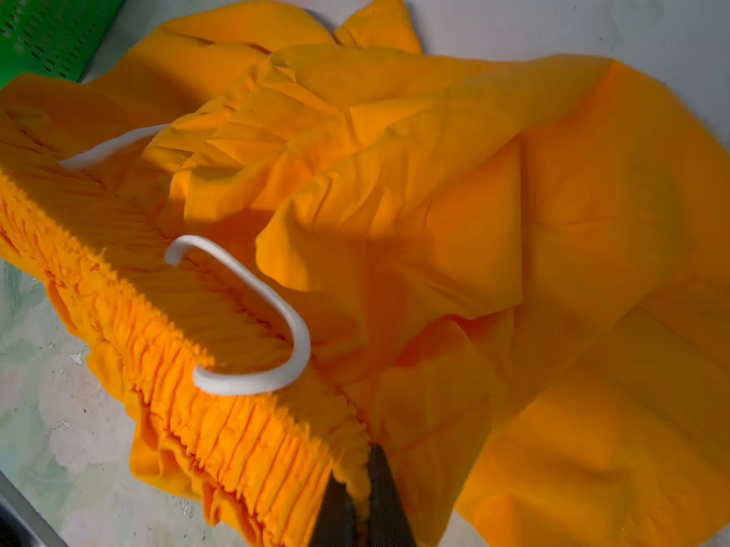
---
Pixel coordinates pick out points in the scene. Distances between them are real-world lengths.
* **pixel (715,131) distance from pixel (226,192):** 31.0 cm.
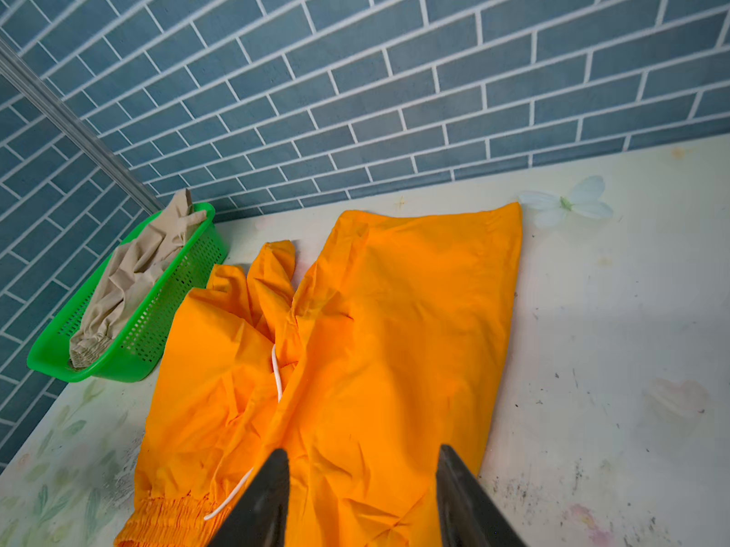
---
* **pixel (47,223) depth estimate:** 63.7 cm.
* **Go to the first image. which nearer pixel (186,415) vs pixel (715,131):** Pixel (186,415).
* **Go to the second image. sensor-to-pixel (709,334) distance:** 29.0 cm.
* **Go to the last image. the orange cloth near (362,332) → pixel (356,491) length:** 15.4 cm.
